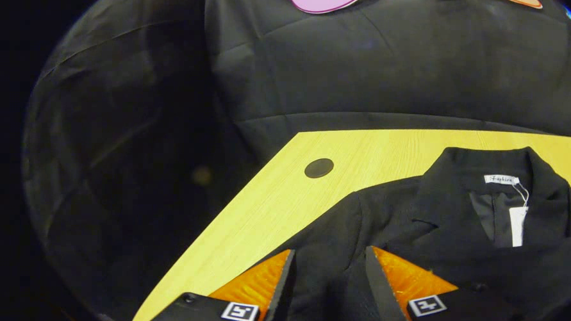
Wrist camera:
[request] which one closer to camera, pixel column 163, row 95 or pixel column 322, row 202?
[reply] Pixel column 322, row 202.
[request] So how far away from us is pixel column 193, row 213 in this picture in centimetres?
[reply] About 69.4 cm.
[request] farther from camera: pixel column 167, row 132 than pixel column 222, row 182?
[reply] No.
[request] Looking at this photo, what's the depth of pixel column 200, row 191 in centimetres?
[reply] About 72.6 cm.
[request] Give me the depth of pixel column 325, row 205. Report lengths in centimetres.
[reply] About 24.3 cm.
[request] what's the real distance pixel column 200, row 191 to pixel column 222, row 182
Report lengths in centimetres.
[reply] About 10.9 cm.
